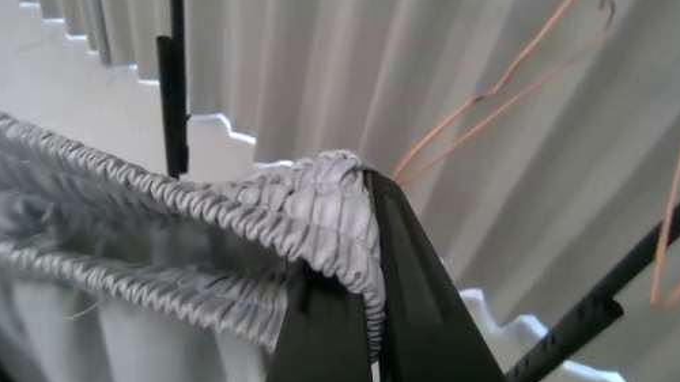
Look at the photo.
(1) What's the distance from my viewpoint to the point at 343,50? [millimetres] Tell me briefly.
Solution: The camera is separated from the point at 343,50 by 1268 millimetres.
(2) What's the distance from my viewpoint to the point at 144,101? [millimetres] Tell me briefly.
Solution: The camera is separated from the point at 144,101 by 1803 millimetres.
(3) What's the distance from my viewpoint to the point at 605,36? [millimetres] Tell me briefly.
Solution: The camera is separated from the point at 605,36 by 881 millimetres.
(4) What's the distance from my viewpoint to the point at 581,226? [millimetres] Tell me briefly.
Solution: The camera is separated from the point at 581,226 by 1062 millimetres.
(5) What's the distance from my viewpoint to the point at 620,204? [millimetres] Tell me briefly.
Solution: The camera is separated from the point at 620,204 by 1005 millimetres.
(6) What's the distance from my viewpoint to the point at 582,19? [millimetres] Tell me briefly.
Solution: The camera is separated from the point at 582,19 by 905 millimetres.
